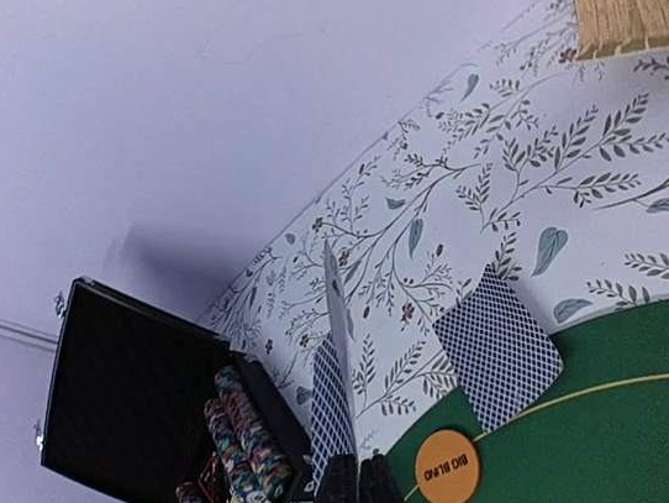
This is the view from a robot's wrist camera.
From the lens, the point at (x=0, y=303) is about 63.6 cm away.
Out of the point at (x=663, y=405) and the point at (x=90, y=231), closest to the camera is the point at (x=663, y=405).
The z-distance from the camera to the point at (x=653, y=455) is 13.5 cm.
